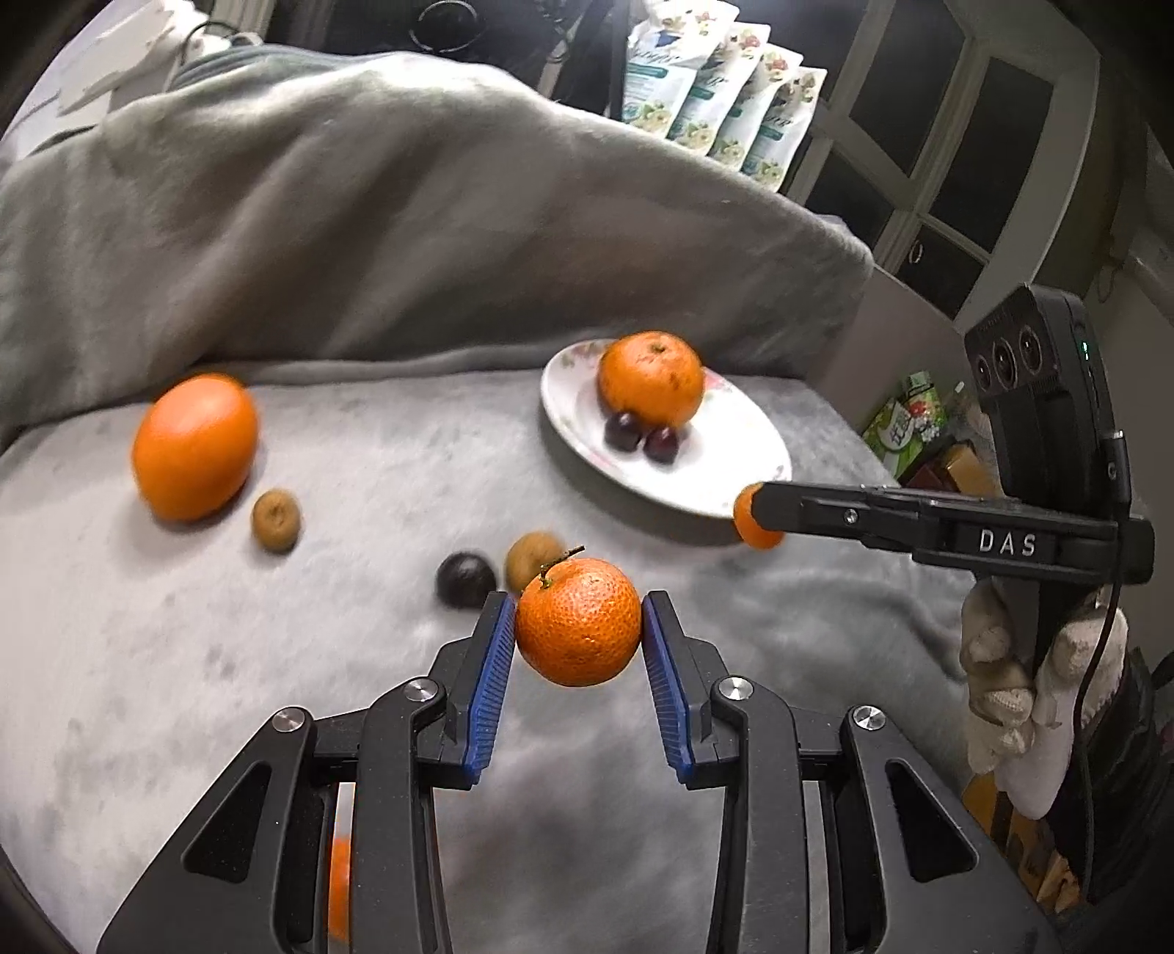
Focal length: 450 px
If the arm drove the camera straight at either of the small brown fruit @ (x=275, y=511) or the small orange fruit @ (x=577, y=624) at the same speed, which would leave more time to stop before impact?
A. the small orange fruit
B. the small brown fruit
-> B.
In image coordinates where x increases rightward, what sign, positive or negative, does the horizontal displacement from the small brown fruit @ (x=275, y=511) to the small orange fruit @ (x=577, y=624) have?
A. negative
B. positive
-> B.
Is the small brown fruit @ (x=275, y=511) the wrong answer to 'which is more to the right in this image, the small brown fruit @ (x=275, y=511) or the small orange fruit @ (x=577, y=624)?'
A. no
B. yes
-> B.
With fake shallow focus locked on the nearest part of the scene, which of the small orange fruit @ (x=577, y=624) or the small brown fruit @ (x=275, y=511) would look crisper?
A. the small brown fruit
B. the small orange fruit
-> B.
